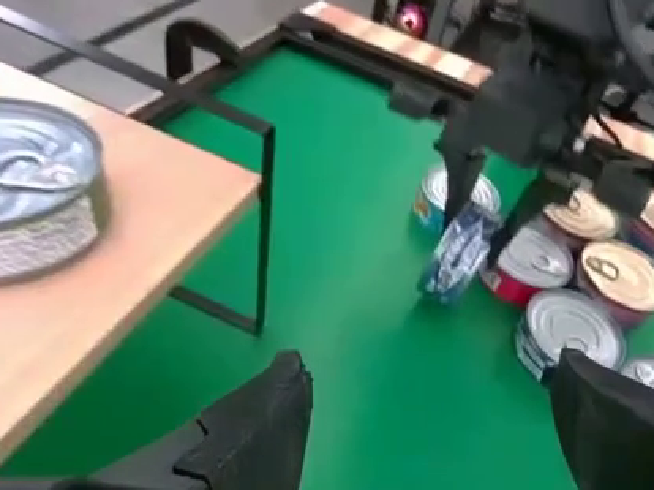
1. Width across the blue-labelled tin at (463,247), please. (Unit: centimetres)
3.5 centimetres
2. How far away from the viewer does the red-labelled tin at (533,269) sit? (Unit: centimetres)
46.2 centimetres
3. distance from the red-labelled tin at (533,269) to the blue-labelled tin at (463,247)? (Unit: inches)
4.2 inches
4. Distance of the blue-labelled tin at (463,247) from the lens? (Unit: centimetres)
38.7 centimetres
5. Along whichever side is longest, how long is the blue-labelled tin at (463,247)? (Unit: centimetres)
8.0 centimetres
